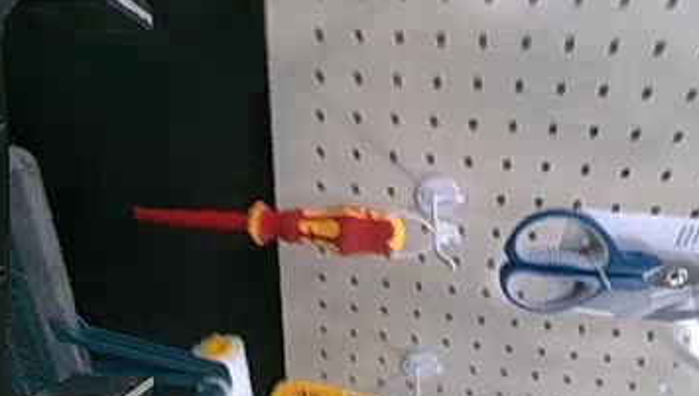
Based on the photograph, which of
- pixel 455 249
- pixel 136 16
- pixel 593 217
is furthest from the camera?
pixel 455 249

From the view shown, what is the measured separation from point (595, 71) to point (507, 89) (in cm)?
5.9

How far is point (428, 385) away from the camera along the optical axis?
411 mm

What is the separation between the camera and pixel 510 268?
10.04 inches

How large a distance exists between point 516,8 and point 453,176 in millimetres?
124

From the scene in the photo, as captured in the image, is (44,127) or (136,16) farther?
(44,127)

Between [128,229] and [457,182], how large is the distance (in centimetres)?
30.8

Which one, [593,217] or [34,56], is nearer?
[593,217]

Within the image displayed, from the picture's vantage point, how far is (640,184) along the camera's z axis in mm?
308

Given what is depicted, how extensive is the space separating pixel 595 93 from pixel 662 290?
13.8cm

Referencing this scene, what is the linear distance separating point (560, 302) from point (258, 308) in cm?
28.1

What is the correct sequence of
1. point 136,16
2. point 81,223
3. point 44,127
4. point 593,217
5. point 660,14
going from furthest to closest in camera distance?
1. point 81,223
2. point 44,127
3. point 660,14
4. point 593,217
5. point 136,16

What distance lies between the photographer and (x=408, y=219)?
35.1 cm

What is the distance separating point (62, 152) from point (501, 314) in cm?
41.7

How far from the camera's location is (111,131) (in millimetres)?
379

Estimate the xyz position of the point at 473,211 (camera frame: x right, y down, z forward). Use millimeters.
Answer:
(100, 11, 338)

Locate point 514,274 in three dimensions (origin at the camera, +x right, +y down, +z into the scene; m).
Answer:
(0.102, 0.047, 0.256)

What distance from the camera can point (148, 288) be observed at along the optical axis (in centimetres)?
43.7

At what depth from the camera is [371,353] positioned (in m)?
0.408

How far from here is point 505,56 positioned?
294mm

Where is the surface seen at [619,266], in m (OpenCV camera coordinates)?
(0.158, 0.040, 0.241)

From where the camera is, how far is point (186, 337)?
45.8 cm

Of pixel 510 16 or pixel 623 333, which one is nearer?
pixel 510 16
